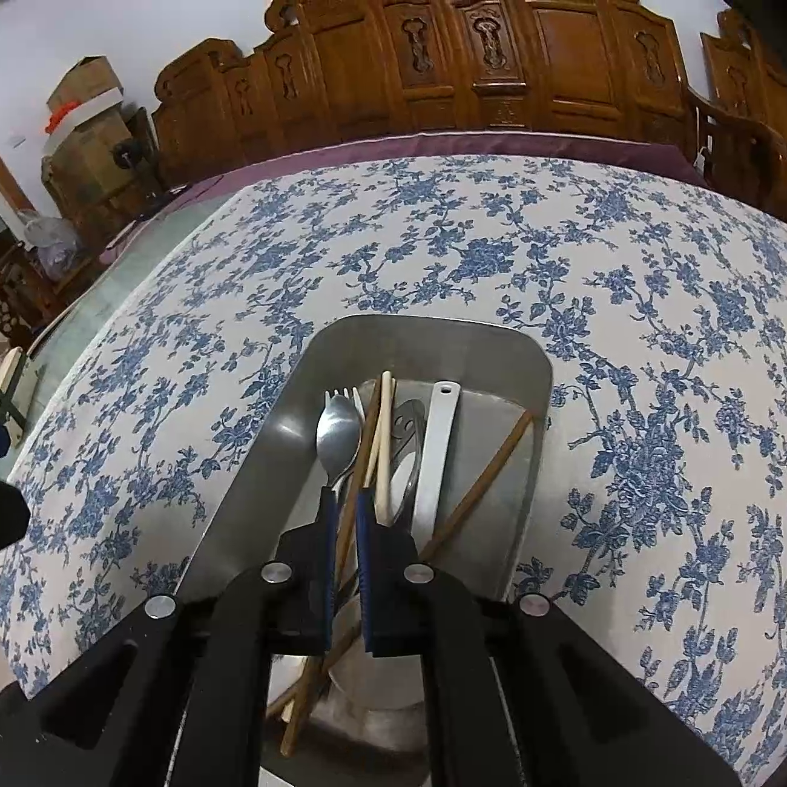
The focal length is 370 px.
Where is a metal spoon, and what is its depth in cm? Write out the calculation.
Position in the image: (340, 424)
Opposite edges: (316, 436), (359, 444)
Apparent span = √((359 - 316)² + (444 - 436)²) = 44 px
Actual span ≈ 2.3 cm
Distance from the camera = focal length · actual span / apparent span = 370 · 2.3 / 44 = 19.3 cm
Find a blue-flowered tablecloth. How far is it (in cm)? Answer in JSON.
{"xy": [649, 364], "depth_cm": 17.7}
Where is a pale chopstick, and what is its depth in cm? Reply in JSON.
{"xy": [382, 436], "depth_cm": 18.9}
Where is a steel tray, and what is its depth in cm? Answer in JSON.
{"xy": [407, 339], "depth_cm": 19.8}
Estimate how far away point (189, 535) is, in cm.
21.5
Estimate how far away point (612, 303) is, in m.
0.210
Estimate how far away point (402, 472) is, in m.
0.180
